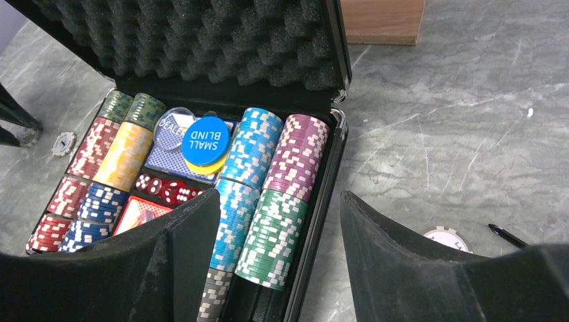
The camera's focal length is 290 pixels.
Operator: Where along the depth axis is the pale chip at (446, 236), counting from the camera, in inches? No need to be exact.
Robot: 9 inches.
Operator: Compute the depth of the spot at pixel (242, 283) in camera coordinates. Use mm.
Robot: 231 millimetres.
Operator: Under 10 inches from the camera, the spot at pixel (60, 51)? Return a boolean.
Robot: False
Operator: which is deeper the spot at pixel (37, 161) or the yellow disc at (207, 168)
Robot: The spot at pixel (37, 161).
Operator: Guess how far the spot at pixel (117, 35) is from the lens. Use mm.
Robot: 276 millimetres.
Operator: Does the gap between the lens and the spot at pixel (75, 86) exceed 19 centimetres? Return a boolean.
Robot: True
